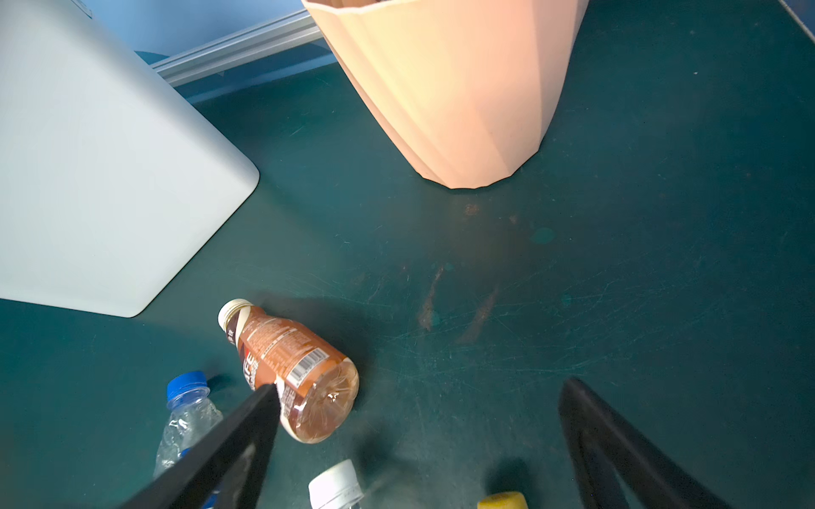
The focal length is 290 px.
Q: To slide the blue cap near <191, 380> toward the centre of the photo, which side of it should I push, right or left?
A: left
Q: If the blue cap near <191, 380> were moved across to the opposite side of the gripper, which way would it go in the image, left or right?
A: right
